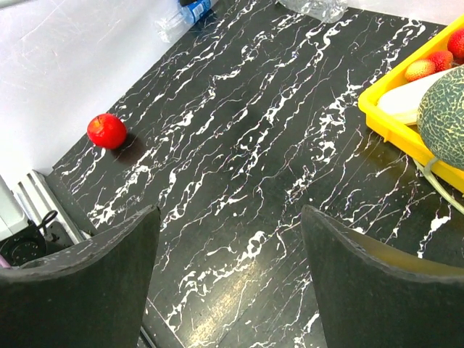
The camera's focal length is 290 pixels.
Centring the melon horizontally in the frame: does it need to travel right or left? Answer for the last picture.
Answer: left
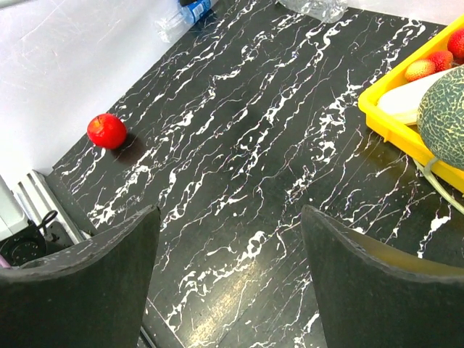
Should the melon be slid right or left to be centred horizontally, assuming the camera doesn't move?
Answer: left
